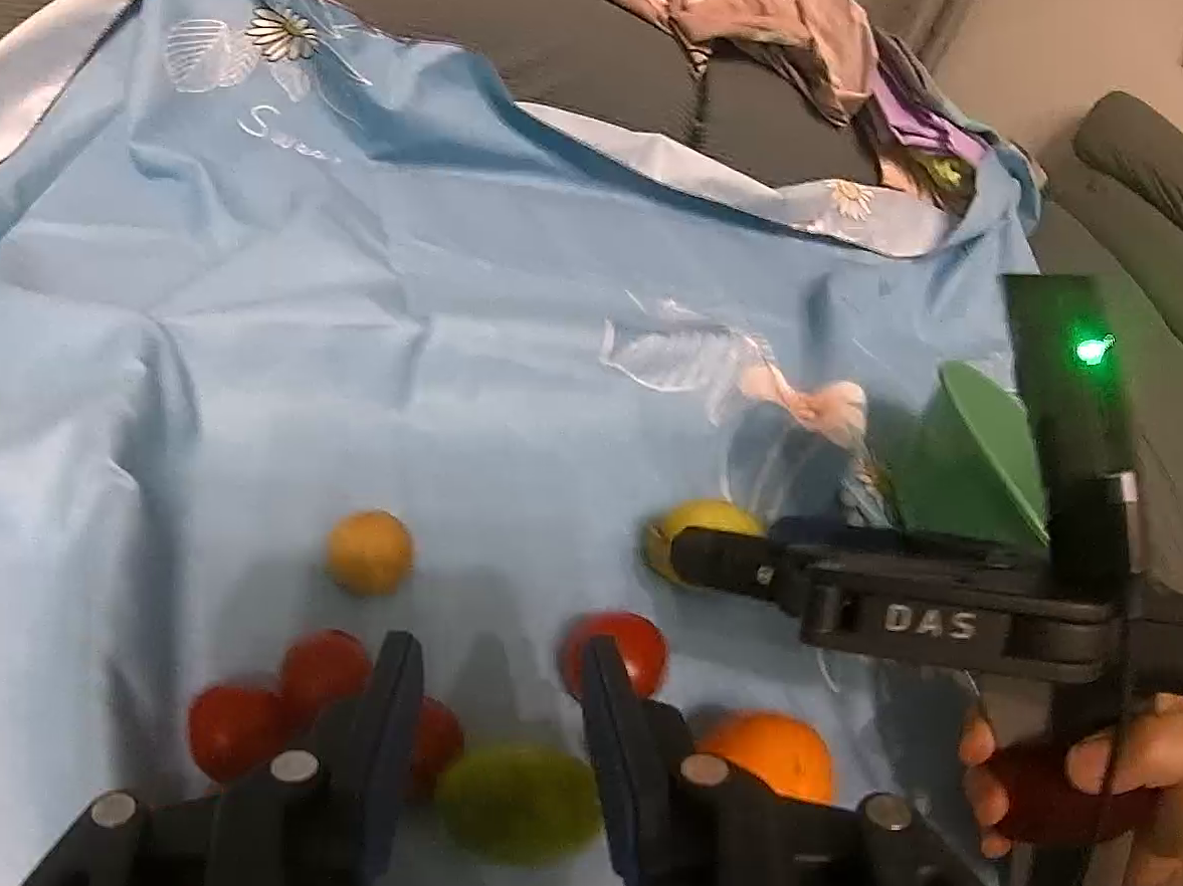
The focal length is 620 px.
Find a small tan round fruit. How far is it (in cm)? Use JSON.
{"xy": [370, 551], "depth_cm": 17.4}
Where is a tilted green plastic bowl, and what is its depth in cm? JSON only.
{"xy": [973, 464], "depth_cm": 23.9}
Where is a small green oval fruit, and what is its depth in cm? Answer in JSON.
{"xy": [518, 803], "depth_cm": 12.5}
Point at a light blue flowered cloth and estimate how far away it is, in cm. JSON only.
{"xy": [360, 323], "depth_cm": 22.1}
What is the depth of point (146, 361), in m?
0.172
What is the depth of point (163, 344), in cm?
18.2
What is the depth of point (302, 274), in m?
0.238
